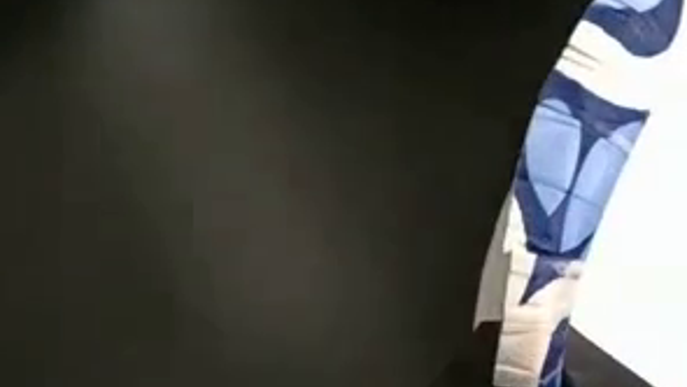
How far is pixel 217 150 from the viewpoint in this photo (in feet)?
1.127

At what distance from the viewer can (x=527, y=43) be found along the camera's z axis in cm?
33.2

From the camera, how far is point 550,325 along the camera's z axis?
8.5 centimetres

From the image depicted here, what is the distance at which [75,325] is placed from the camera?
339 mm

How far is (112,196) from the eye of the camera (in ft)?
1.136

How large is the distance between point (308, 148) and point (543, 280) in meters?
0.259

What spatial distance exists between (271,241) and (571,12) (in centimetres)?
16.6

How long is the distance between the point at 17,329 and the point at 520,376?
305 millimetres

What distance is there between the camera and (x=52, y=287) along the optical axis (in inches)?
13.52

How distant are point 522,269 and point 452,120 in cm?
25.1

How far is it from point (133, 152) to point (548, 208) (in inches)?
11.28

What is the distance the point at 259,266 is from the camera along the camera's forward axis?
333mm

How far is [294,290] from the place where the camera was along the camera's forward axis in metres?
0.330

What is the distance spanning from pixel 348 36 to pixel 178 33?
0.075 meters

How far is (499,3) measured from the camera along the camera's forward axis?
33.7cm

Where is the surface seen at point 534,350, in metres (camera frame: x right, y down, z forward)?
(0.022, 0.018, 0.084)

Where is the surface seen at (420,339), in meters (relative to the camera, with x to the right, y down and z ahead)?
(0.033, 0.062, 0.320)

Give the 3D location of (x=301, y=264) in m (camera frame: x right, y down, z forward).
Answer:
(-0.017, 0.031, 0.331)
